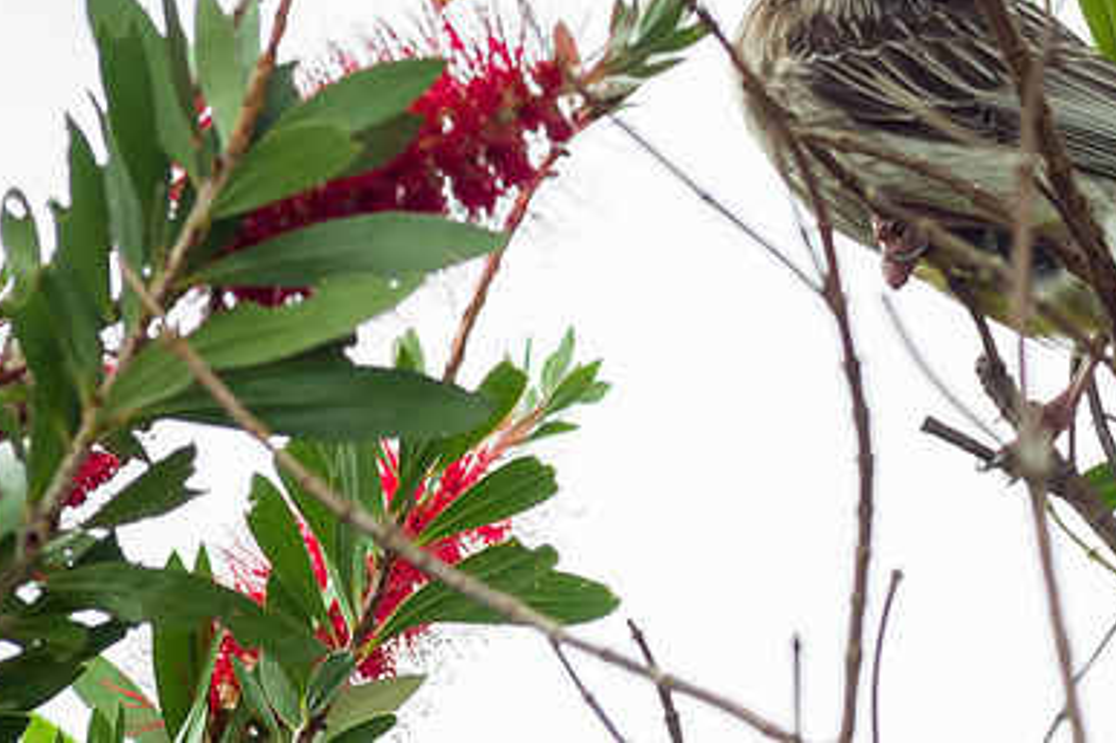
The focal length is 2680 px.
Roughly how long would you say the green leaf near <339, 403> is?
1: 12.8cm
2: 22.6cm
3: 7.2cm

3

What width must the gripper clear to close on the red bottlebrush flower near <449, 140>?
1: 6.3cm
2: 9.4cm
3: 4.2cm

3

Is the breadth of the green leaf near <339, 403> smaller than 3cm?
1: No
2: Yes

2

